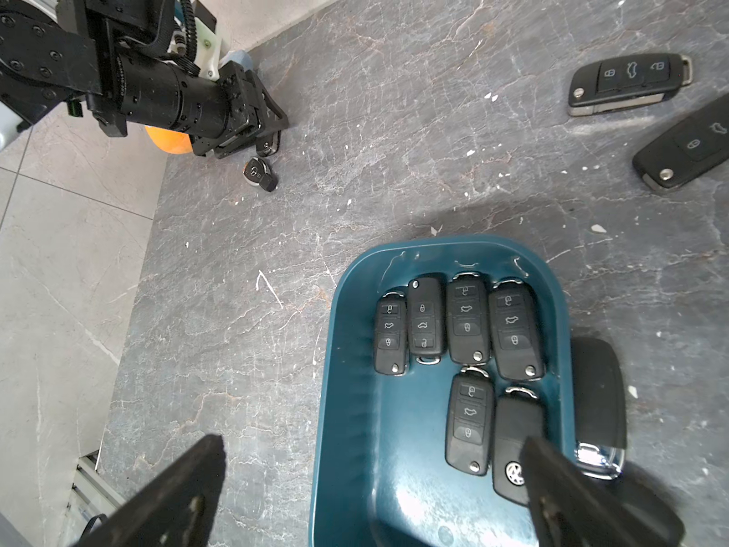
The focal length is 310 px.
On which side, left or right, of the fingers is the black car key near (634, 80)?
Right.
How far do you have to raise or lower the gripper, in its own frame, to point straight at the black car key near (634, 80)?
10.5 cm up.
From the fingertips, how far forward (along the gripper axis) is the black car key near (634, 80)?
18.8 cm.
